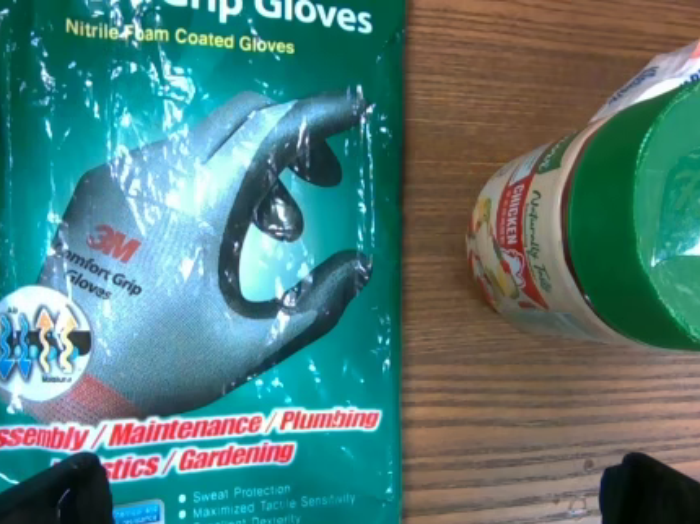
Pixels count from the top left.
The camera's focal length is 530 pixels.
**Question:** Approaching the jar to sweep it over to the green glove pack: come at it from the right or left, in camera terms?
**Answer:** Right

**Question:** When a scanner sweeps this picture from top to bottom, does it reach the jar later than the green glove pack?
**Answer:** Yes

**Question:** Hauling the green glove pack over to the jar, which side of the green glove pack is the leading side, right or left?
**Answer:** Right

